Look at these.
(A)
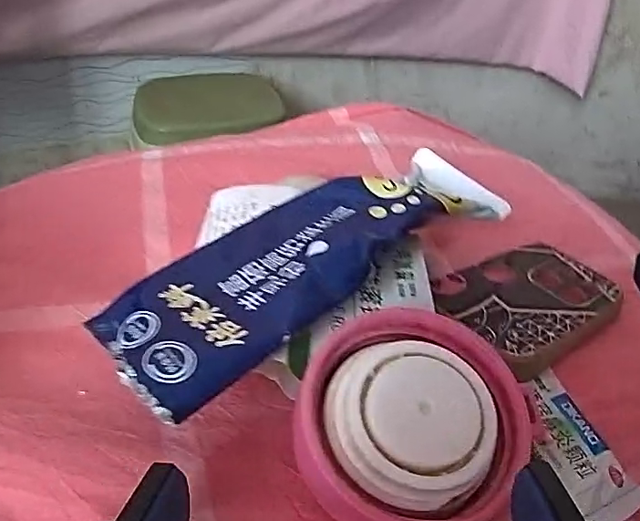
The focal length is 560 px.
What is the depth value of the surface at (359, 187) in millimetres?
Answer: I'd estimate 179 millimeters.
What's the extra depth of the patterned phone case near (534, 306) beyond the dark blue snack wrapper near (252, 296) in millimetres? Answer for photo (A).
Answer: It's 46 millimeters farther away.
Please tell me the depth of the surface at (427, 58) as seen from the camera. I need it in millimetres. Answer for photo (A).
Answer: It's 1052 millimeters away.
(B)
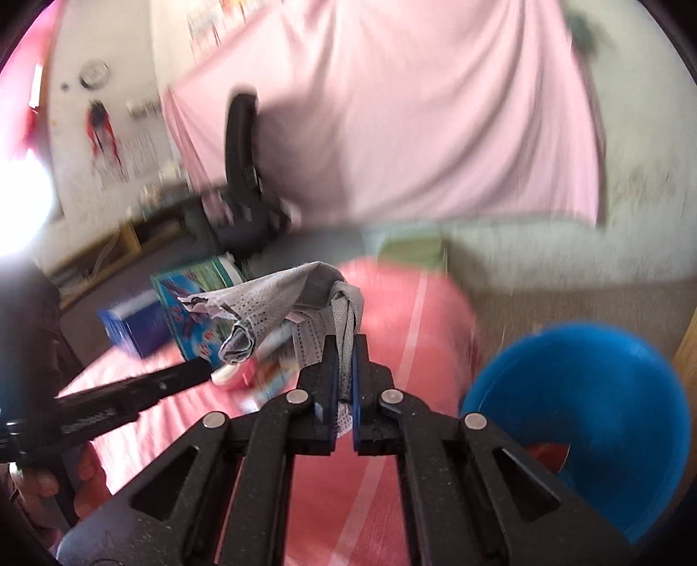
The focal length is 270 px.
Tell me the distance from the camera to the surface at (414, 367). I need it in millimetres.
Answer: 206 millimeters.
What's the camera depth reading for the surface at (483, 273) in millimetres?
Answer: That's 1039 millimeters.
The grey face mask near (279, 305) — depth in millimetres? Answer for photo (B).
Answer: The camera is 123 millimeters from the grey face mask near (279, 305).
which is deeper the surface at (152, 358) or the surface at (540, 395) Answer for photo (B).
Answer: The surface at (152, 358), by depth.
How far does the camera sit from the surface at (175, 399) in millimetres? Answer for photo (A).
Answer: Approximately 117 millimeters.
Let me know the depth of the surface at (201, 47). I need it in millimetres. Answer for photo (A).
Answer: Its depth is about 920 millimeters.
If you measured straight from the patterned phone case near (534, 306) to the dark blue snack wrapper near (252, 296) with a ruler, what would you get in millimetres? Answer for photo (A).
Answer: The distance is about 105 millimeters.
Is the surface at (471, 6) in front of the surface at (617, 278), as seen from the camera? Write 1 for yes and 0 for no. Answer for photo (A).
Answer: 0
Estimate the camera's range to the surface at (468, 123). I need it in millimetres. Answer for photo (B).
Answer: About 732 millimeters from the camera.
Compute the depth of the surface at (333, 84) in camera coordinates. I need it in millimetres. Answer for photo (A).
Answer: Estimated at 1068 millimeters.
